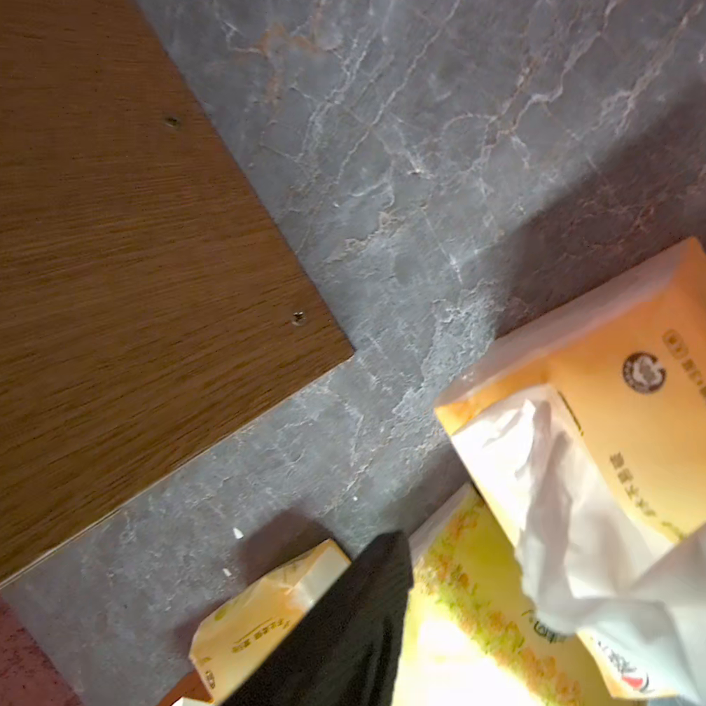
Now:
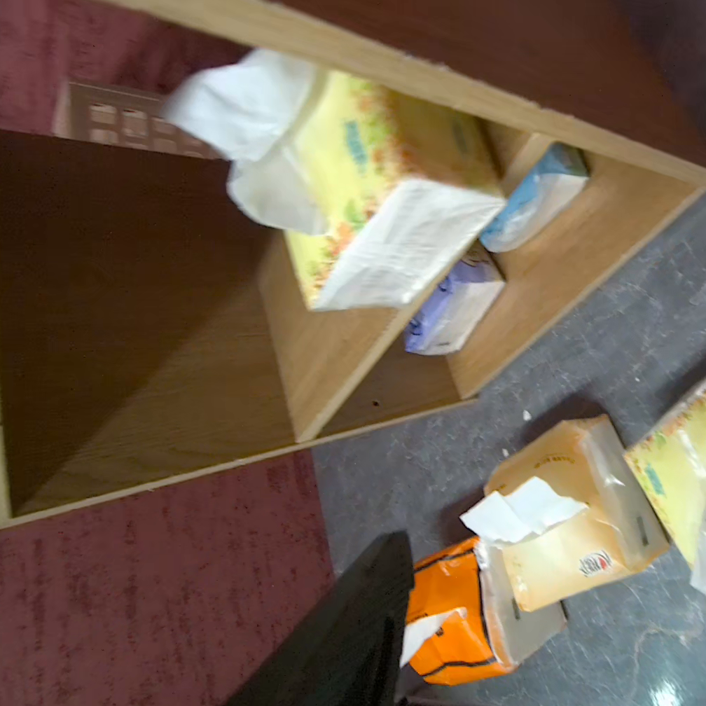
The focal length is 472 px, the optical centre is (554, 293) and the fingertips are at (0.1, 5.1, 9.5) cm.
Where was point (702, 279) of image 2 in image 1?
[402, 385]
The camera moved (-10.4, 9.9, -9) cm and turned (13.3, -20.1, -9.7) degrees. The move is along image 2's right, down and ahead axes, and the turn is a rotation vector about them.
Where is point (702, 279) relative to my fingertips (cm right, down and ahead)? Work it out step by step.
Match in image 1: (402, 385)
Lens distortion: small
With the camera's turn undone = (402, 385) rotated by (-13.3, 20.1, 9.7) degrees = (545, 484)
Disparity in y = 484 - 279 = 205 px
Pixels from centre = 484 - 293 = 191 px
Depth = (focal length * move down - pixels from centre * move ahead) / disparity = (472 * 9.9 - 191 * (-9)) / 205 = (4672.8 - (-1719)) / 205 = 6391.8 / 205 = 31.2 cm
Right of the camera = (x - centre x) * depth / focal length = (702 - 554) * 31.2 / 472 = 9.8 cm
Down from the camera = (y - centre y) * depth / focal length = (279 - 293) * 31.2 / 472 = -0.9 cm
From the fingertips = (right, down, depth) - fingertips = (9.8, -0.9, 31.2) - (0.1, 5.1, 9.5) = (9.7, -6.0, 21.7) cm
Would the fingertips close on that exact spot? no
